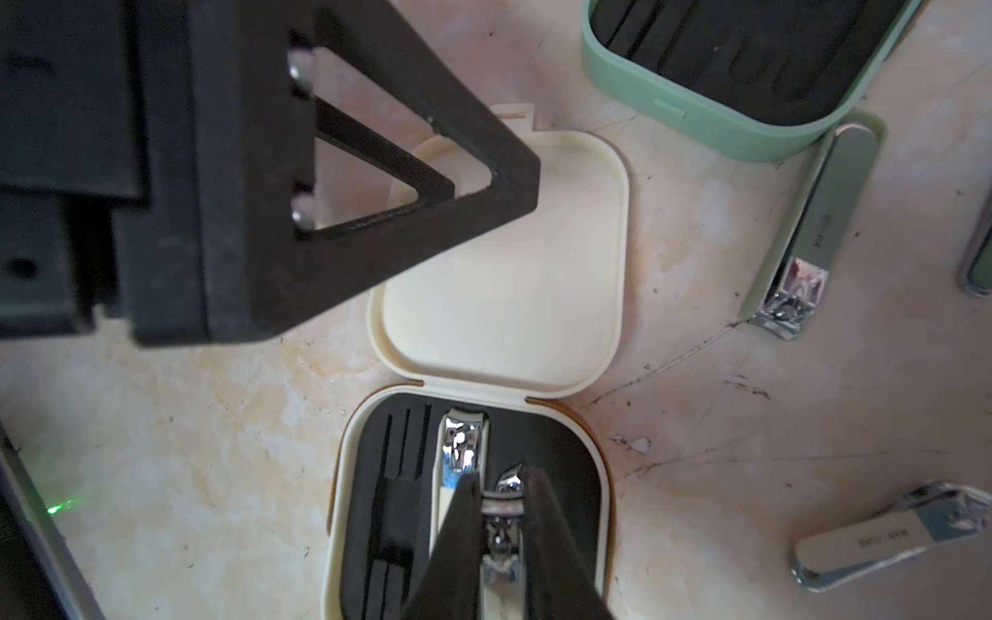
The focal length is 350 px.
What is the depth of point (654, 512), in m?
0.134
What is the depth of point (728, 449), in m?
0.131
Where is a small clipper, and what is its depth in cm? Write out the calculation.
Location: (783, 300)
Edges: (769, 329), (872, 114)
Apparent span = √((872 - 769)² + (329 - 114)²) = 238 px
Real span ≈ 8.9 cm
Depth = focal length · real span / apparent span = 350 · 8.9 / 238 = 13.1 cm
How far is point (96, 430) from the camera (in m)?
0.196
